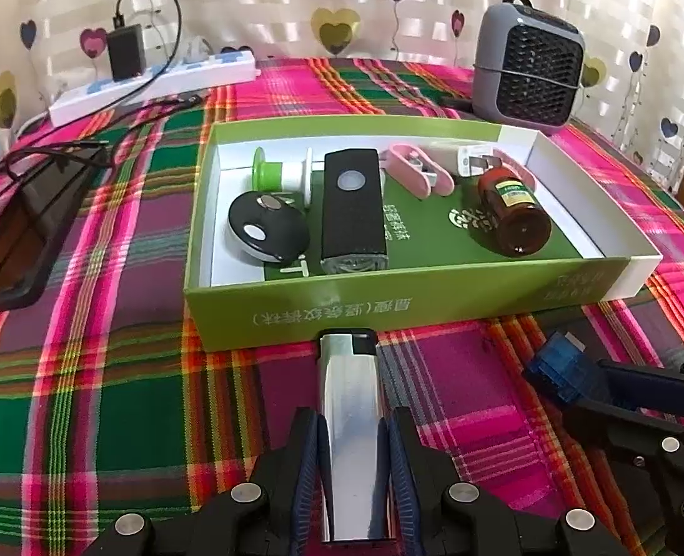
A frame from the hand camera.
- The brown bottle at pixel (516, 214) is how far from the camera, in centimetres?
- About 17.6 centimetres
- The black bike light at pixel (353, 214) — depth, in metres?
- About 0.164 metres
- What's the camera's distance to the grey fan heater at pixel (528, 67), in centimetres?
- About 29.2 centimetres
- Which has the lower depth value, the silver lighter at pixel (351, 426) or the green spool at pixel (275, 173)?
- The silver lighter
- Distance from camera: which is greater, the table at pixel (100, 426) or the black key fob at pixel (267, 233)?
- The black key fob
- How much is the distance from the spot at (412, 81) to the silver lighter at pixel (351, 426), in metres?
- About 0.443 metres
